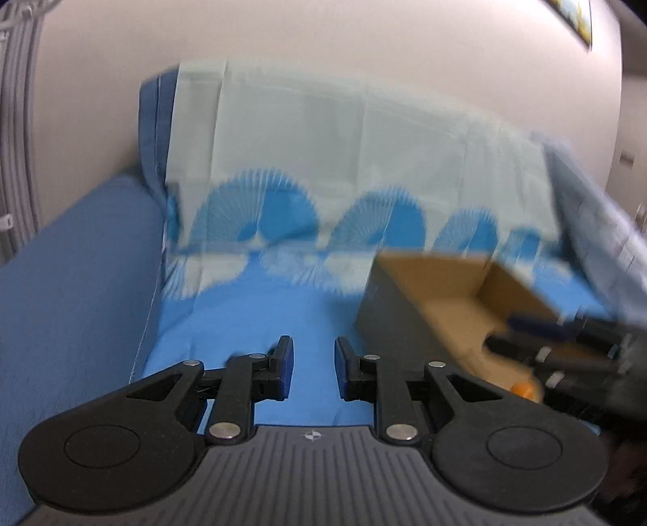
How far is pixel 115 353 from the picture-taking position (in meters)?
0.244

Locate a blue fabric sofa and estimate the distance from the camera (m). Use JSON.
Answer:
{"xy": [72, 259], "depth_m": 0.252}

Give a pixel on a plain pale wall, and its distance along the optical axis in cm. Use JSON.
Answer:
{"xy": [323, 36], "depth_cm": 61.1}

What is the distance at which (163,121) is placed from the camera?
0.490 meters

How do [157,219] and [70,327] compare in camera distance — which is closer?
[70,327]

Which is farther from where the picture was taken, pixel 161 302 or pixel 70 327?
pixel 161 302

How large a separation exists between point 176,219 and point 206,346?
280mm

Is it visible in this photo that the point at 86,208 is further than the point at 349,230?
No

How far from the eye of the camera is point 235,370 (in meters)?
0.093

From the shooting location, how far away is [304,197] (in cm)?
61.8

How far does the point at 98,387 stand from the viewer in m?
0.192

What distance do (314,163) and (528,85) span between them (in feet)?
3.326

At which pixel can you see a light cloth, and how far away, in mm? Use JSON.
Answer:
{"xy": [344, 134], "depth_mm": 598}

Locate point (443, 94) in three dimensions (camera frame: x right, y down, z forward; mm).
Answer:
(402, -550, 760)

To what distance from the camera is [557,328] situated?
0.565 feet

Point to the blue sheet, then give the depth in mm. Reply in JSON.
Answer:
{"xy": [251, 316], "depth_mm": 467}

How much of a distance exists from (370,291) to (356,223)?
0.255m

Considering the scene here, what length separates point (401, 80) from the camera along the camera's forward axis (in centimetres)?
71.6

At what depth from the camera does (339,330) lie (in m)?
0.479

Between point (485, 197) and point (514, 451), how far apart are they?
0.892 m

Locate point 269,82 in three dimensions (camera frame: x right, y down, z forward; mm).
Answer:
(-92, -380, 521)
